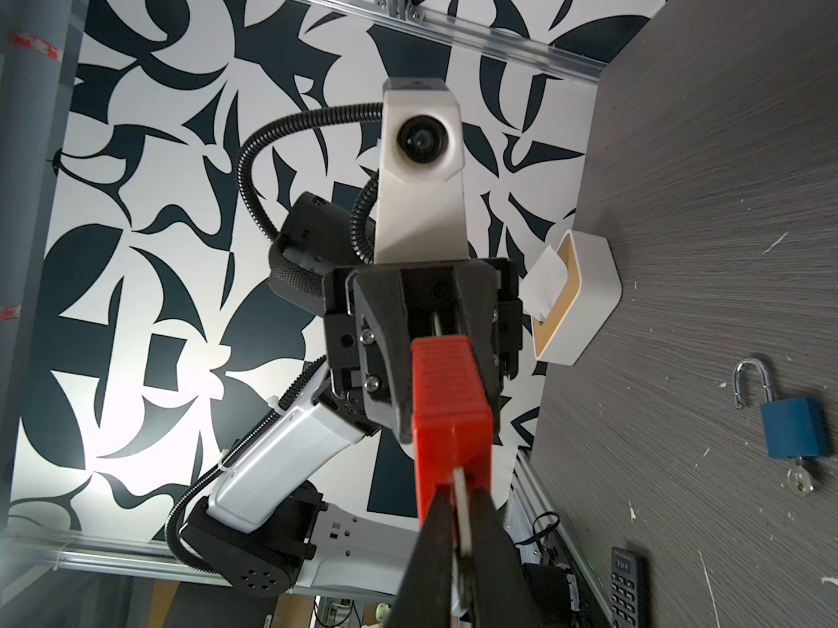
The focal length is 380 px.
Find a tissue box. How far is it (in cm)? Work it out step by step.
Location: (587, 299)
Edges: (556, 363), (602, 237)
Span in pixels = √((602 - 556)² + (363 - 237)²) = 134 px
Real span ≈ 19.5 cm
Distance = focal length · real span / span in pixels = 380 · 19.5 / 134 = 55.3 cm
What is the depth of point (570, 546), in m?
0.534
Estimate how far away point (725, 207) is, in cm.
36.6
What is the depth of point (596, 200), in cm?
64.9
